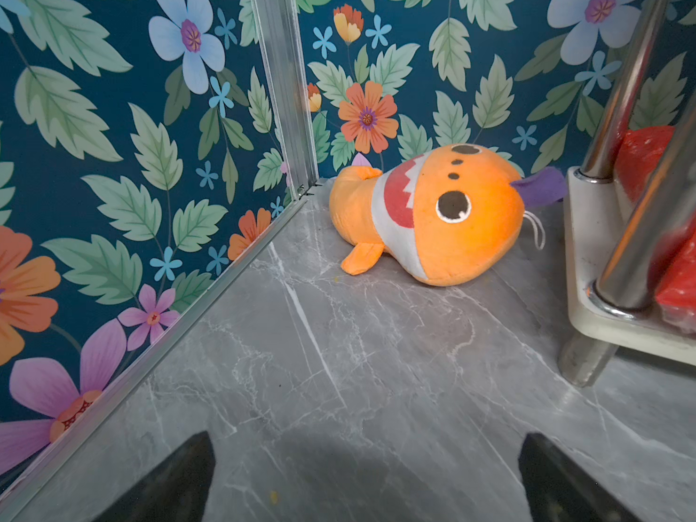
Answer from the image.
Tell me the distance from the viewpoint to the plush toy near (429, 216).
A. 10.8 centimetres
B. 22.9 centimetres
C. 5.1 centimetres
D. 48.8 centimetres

B.

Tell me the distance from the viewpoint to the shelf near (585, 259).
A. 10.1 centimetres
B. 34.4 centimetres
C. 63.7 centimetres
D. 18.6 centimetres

D.

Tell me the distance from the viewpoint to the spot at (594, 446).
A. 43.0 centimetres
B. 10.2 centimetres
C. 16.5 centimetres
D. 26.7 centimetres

C.

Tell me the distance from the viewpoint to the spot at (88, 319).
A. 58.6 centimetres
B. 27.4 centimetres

B.

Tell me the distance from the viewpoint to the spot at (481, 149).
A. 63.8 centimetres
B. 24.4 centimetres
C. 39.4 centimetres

B.

